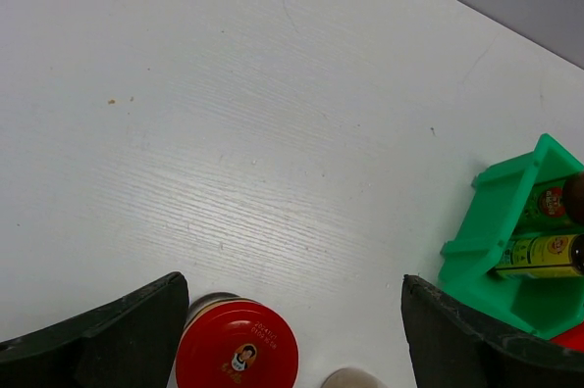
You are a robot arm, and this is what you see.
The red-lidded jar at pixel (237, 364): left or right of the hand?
From what I can see, left.

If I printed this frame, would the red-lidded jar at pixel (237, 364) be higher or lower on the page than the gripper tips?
In the frame, the red-lidded jar at pixel (237, 364) appears lower than the gripper tips.

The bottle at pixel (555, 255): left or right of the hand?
From what I can see, right.

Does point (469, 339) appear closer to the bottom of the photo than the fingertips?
Yes.

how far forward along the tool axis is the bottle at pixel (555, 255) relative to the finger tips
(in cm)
12.3 centimeters in the pointing direction.

